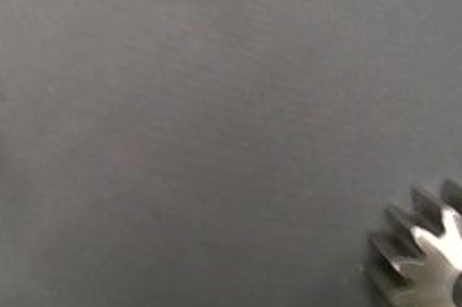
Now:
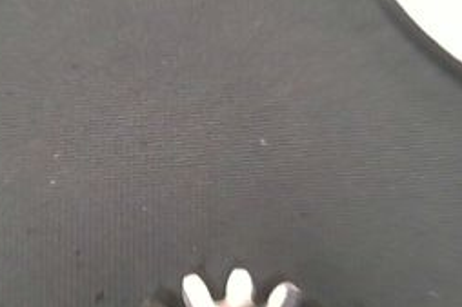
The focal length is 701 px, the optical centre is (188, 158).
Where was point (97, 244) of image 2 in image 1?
out of view
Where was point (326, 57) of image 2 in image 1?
out of view
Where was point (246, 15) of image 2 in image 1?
out of view
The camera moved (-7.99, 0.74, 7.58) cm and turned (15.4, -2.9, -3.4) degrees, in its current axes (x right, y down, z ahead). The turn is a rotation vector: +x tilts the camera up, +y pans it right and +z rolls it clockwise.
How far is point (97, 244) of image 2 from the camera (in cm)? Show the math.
Same point in image 1: out of view, so can't triangulate
Depth by eye ≈ 14.1 cm
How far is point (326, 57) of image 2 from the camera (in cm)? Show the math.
Same point in image 1: out of view, so can't triangulate
Depth by eye ≈ 14.3 cm
